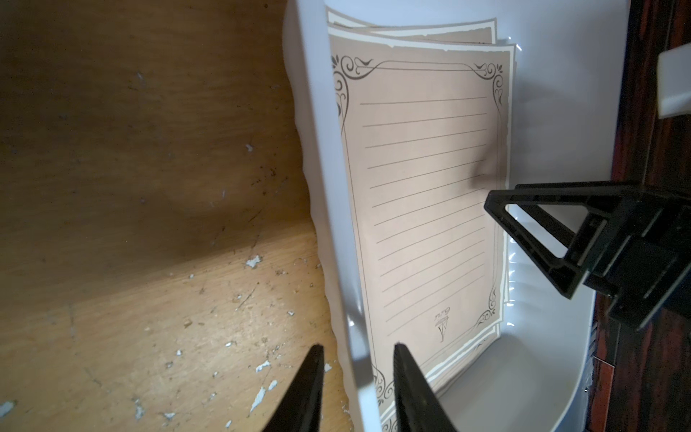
Input: If the hand keeps moving straight where it points, how far until the fingertips are level with the paper seen at (423, 96) (centimetres)?
Output: ~12.0 centimeters.
Input: alignment move for the paper seen at (423, 96) (centimetres)?
Output: 4.7 centimeters to the right, then 8.3 centimeters up.
